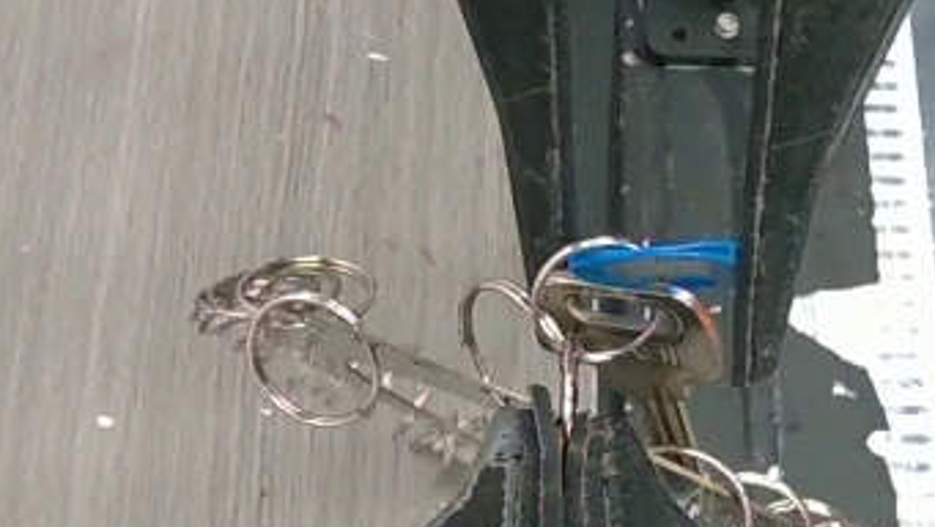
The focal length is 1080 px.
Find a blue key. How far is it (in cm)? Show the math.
Location: (695, 264)
Edge pixels: (568, 266), (736, 266)
Size in the image = 736 - 568 = 168 px
Actual size ≈ 2.2 cm
Distance from the camera = focal length · actual size / size in the image = 1080 · 2.2 / 168 = 14.1 cm
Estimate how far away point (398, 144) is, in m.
0.452
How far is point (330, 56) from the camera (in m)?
0.463
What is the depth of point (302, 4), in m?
0.470
